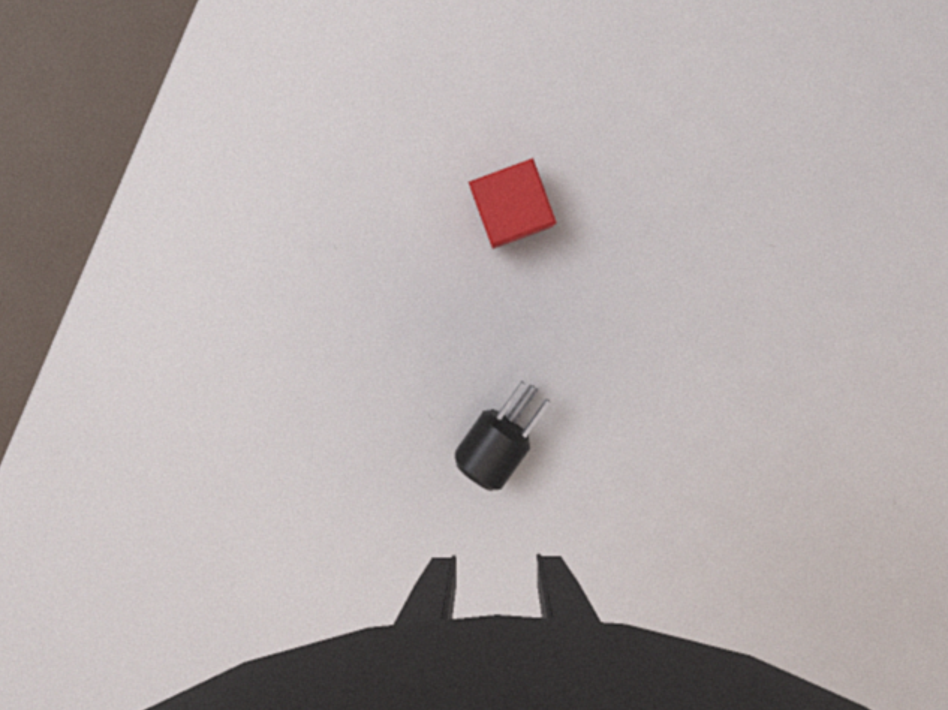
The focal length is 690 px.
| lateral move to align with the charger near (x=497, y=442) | 0.001 m to the right |
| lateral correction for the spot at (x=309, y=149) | left |
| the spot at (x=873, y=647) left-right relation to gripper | right |
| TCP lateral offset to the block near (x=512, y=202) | 0.007 m to the right |
